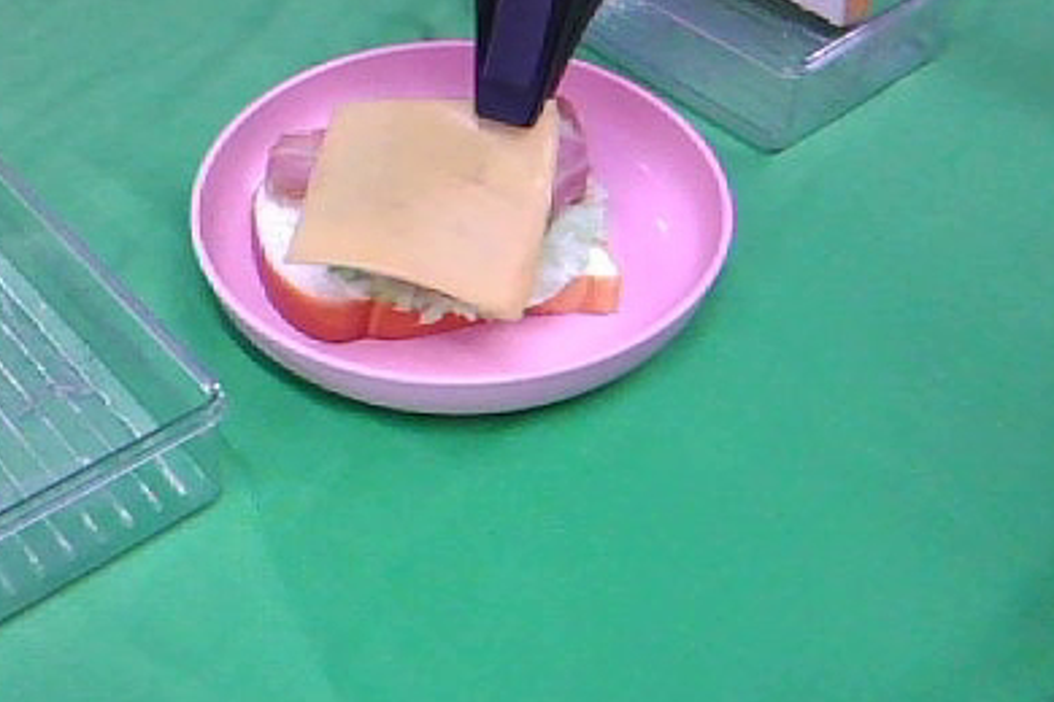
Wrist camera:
Q: the depth at the yellow cheese slice at [425, 195], in inches?
A: The z-distance from the camera to the yellow cheese slice at [425, 195] is 19.4 in.
Q: What gripper opening do I need for the yellow cheese slice at [425, 195], in inches?
A: The breadth of the yellow cheese slice at [425, 195] is about 3.7 in.
